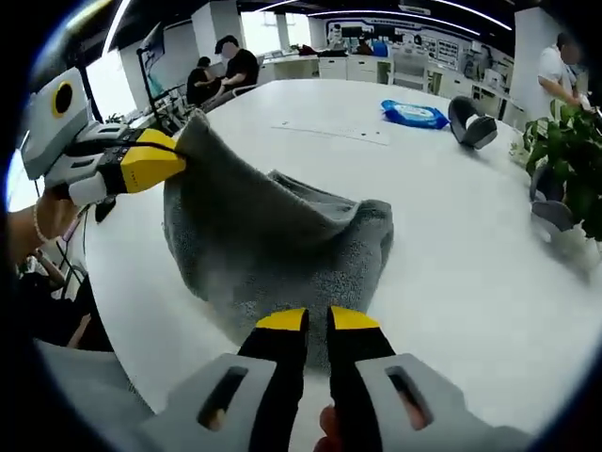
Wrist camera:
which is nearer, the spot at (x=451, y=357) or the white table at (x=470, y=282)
The spot at (x=451, y=357)
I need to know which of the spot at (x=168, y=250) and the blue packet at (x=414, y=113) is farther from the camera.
The blue packet at (x=414, y=113)
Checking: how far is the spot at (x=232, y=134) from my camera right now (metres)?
0.463 m
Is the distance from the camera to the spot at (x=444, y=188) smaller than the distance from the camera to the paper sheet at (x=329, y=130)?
Yes
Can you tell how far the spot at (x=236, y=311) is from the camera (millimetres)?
168 mm
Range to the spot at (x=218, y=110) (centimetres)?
67.2 cm
